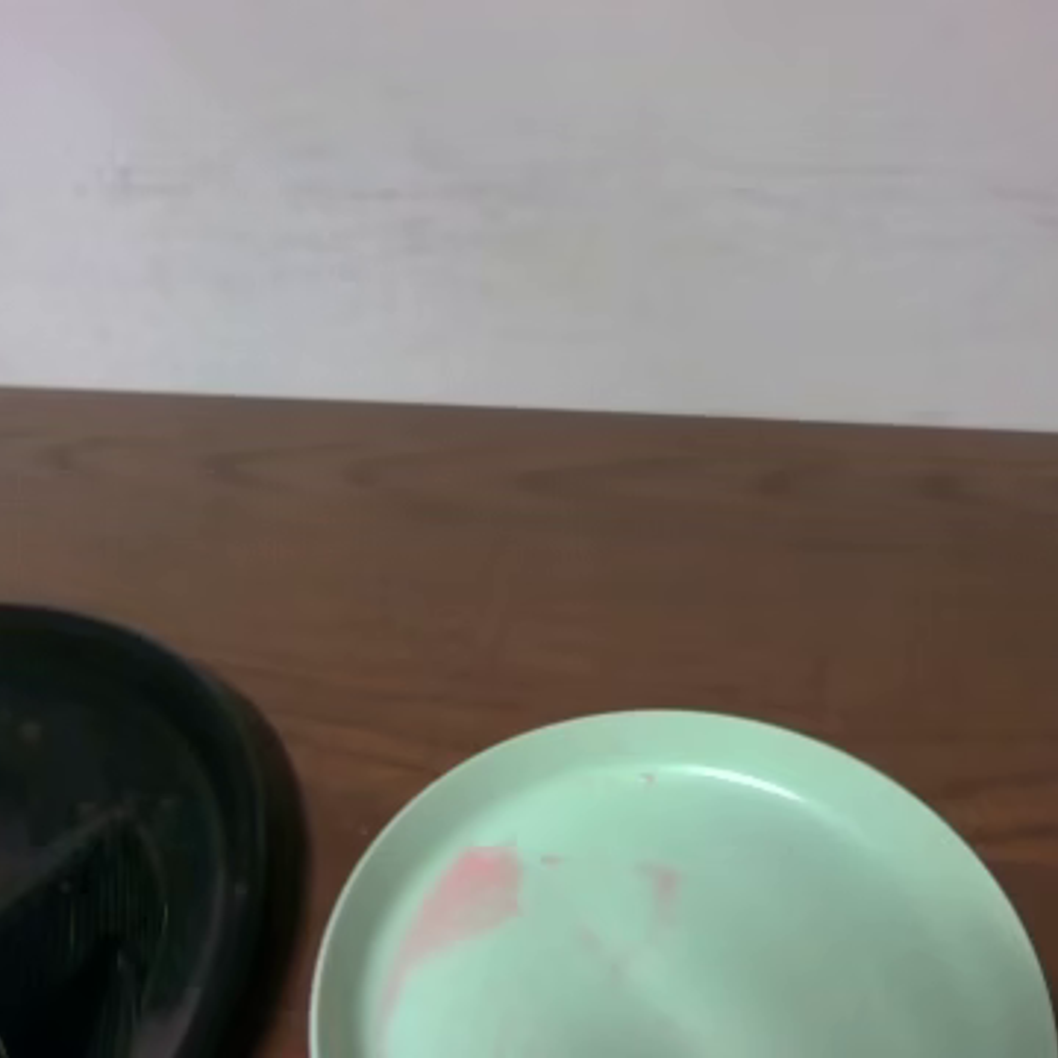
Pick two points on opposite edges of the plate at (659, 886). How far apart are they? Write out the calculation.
Physical size ≈ 18.3 cm
Edge pixels: (348, 884), (994, 884)
Apparent size = 994 − 348 = 646 px
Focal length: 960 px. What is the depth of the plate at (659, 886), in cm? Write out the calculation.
Distance = focal length × physical size ÷ apparent size = 960 × 18.3 ÷ 646 = 27.2 cm
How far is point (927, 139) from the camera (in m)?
0.518
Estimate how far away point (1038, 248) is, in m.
0.536
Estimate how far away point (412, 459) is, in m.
0.572
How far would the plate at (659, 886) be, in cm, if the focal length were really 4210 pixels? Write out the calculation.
Distance = focal length × physical size ÷ apparent size = 4210 × 18.3 ÷ 646 = 119.3 cm
